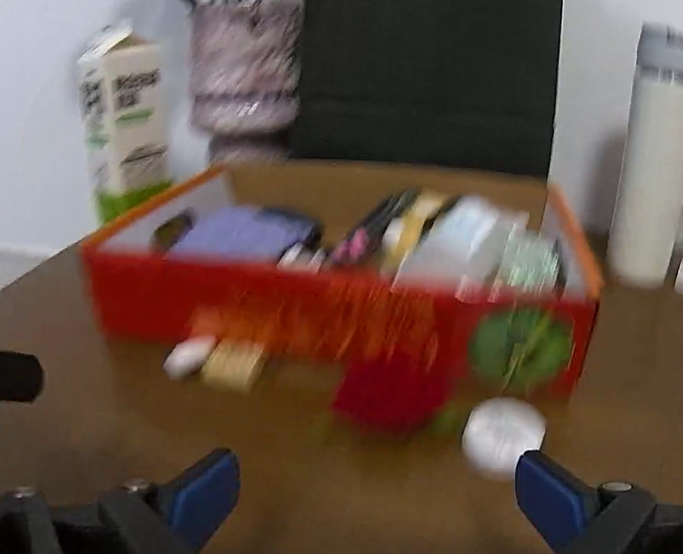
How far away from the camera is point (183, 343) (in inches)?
13.00

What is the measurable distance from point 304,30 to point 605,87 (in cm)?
32.2

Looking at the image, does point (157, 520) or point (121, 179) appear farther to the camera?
point (121, 179)

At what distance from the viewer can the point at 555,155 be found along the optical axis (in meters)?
0.55

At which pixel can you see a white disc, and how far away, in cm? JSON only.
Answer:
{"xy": [502, 432], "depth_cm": 25.1}

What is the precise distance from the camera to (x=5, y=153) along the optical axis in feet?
2.83

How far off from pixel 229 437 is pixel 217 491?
15.6 centimetres

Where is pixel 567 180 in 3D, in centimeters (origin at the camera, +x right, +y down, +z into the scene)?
(25.4, -11.5, 55.9)

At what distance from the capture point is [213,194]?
499mm

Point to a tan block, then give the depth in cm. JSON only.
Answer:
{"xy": [236, 364], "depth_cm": 30.7}

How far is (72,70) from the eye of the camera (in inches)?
28.92

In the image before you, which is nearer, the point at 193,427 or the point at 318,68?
the point at 193,427

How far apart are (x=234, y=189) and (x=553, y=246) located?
0.31m

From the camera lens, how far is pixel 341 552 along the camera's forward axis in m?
0.20

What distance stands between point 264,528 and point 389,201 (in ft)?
1.03

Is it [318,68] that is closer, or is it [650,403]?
[650,403]

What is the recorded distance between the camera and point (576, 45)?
19.49 inches

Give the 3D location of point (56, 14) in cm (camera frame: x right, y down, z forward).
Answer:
(-46.9, -44.1, 70.1)

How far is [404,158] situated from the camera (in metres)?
0.51
